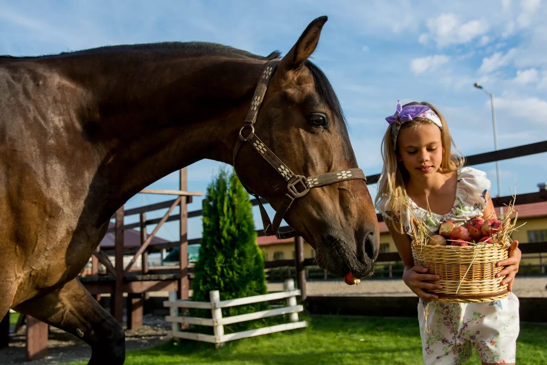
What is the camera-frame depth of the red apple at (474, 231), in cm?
197.3
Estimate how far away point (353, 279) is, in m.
1.922
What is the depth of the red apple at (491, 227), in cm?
193.2
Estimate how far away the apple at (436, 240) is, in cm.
201.0
